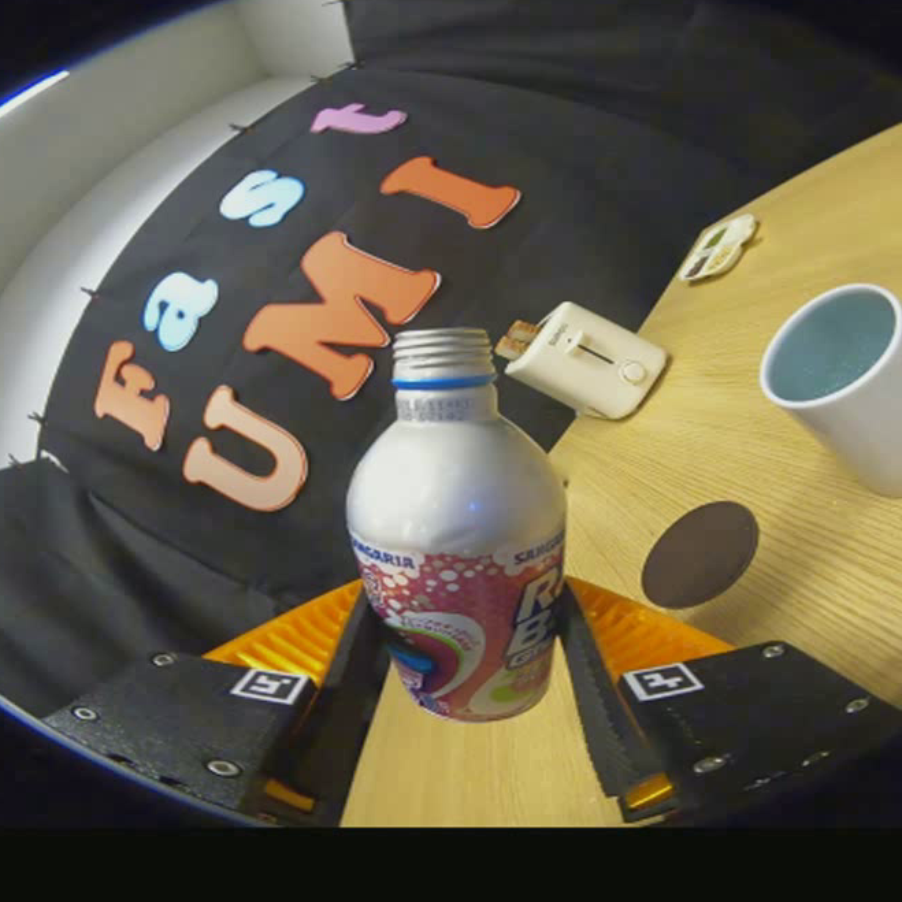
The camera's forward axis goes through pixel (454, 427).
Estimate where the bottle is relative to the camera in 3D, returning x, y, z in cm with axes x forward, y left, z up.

(10.1, -0.2, -1.6)

